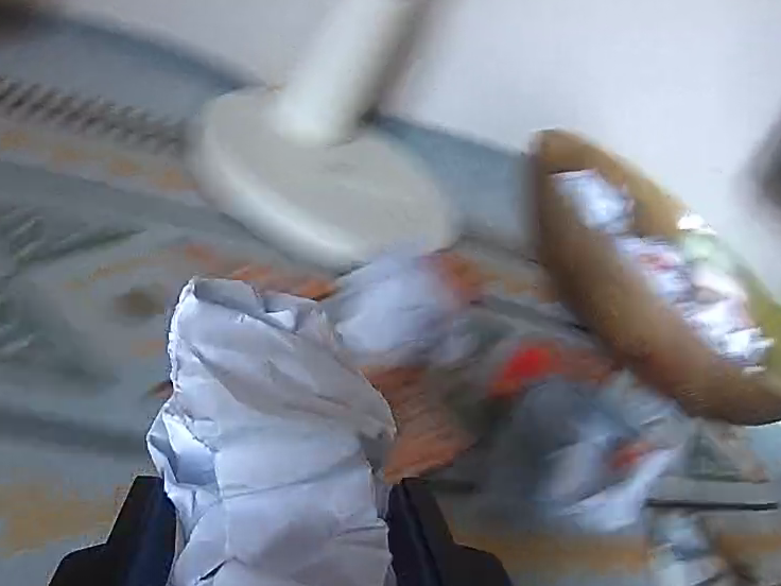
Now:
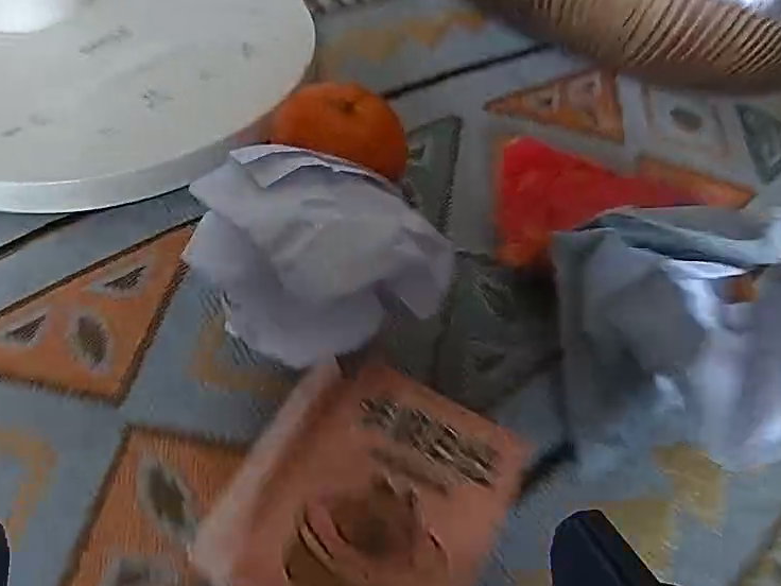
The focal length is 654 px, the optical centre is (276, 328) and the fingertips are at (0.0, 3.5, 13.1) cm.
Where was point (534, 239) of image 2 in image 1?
[519, 386]
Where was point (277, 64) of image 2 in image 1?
[421, 238]
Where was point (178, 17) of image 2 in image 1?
[386, 183]
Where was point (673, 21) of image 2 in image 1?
[666, 340]
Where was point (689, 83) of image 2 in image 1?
[664, 389]
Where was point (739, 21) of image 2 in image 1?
[710, 358]
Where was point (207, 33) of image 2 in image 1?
[394, 199]
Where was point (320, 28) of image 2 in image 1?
[457, 242]
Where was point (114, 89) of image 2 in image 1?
[335, 192]
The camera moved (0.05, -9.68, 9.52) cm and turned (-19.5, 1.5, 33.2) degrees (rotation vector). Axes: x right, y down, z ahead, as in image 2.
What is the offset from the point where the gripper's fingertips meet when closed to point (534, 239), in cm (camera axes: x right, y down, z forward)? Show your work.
Match in image 1: (519, 386)
Lens distortion: large, but it mostly cancels out here
Corrected for the turn = (519, 386) rotated by (19.5, -1.5, -33.2) degrees = (441, 24)
Parallax in y = 24 - 239 = -215 px
Pixels from centre = 24 - 328 = -304 px
Depth = (focal length * move down - pixels from centre * move ahead) / parallax = (654 * (-9.68) - (-304) * 9.52) / (-215) = (-6330.72 - (-2894.08)) / (-215) = -3436.64 / (-215) = 16.0 cm
Right of the camera ≈ 6.7 cm
Down from the camera ≈ -2.3 cm
From the fingertips = (right, down, depth) - fingertips = (6.7, -2.3, 16.0) - (0.0, 3.5, 13.1) = (6.7, -5.8, 2.9) cm
Would closing now pinch that exact spot? no
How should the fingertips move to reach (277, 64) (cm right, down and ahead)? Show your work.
Match in image 1: (421, 238)
Lens distortion: small
Corrected for the turn = (421, 238) rotated by (19.5, -1.5, -33.2) degrees = (271, -68)
Parallax in y = -68 - 64 = -132 px
Pixels from centre = -68 - 328 = -396 px
Depth = (focal length * move down - pixels from centre * move ahead) / parallax = (654 * (-9.68) - (-396) * 9.52) / (-132) = (-6330.72 - (-3769.92)) / (-132) = -2560.8 / (-132) = 19.4 cm
Right of the camera ≈ 0.0 cm
Down from the camera ≈ -8.3 cm
From the fingertips = (right, down, depth) - fingertips = (0.0, -8.3, 19.4) - (0.0, 3.5, 13.1) = (0.0, -11.8, 6.3) cm
Would closing now pinch that exact spot? no
